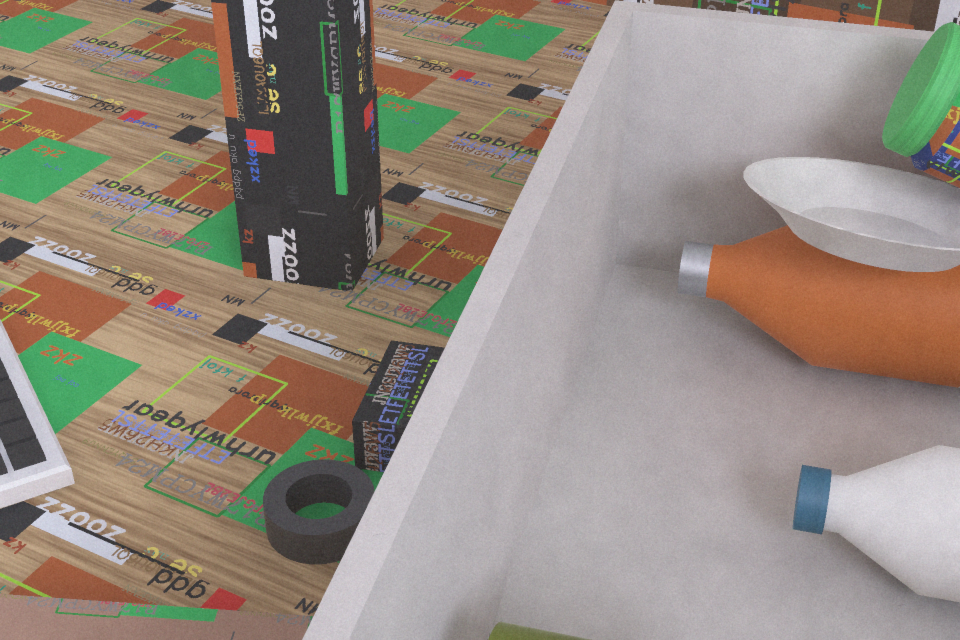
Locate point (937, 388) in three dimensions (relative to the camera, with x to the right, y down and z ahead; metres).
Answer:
(0.252, 0.038, 0.739)

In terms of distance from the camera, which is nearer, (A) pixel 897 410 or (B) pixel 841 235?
(B) pixel 841 235

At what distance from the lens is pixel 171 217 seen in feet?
2.942

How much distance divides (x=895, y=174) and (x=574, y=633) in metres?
0.314

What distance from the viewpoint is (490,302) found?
510 millimetres

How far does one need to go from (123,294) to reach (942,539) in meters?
0.496

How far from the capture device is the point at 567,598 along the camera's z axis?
611 millimetres

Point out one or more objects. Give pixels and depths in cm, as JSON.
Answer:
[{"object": "plate", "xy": [864, 211], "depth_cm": 71.1}]

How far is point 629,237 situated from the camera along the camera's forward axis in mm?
831

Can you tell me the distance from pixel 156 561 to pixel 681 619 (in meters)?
0.246

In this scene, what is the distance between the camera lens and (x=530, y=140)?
0.988 meters

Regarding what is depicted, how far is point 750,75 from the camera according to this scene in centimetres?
75.2

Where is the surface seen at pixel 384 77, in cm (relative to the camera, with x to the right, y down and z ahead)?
(-7.7, -19.5, 107.8)

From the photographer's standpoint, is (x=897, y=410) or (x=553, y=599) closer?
(x=553, y=599)

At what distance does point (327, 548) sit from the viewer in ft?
2.059

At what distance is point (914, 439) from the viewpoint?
0.703 metres

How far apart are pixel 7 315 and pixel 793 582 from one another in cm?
48.0

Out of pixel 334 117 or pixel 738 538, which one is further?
pixel 334 117
